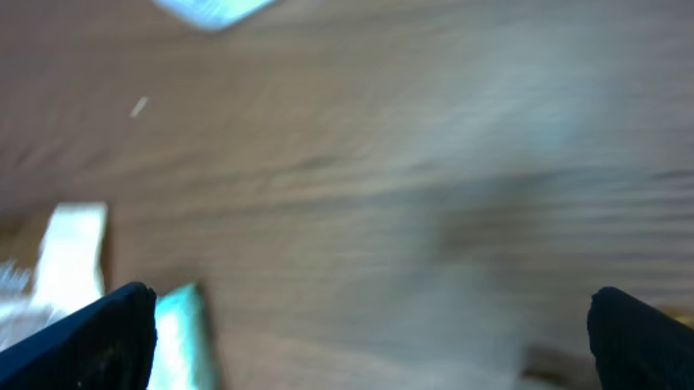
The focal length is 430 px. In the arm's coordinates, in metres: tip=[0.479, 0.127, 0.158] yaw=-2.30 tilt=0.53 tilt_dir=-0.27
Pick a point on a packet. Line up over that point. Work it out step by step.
Packet: at (36, 247)
Spot straight below the gripper: (455, 221)
Gap right in the picture ≈ -0.306 m
Gap up in the picture ≈ -0.030 m
Picture right, in the arm's axes = (cos(yaw), sin(yaw)) = (cos(-2.30), sin(-2.30)) = (-0.666, -0.746)
Picture up, in the arm's axes = (-sin(yaw), cos(yaw)) = (0.746, -0.666)
Move = gap right · picture right + gap up · picture up = -0.306 · (-0.666, -0.746) + (-0.030) · (0.746, -0.666) = (0.181, 0.248) m
Goal = tip + move = (0.479, 0.127) + (0.181, 0.248) = (0.660, 0.375) m
Length of the move = √(0.181² + 0.248²) = 0.307 m
Lined up already (within 0.02 m)? 0.307 ≥ 0.02, so no
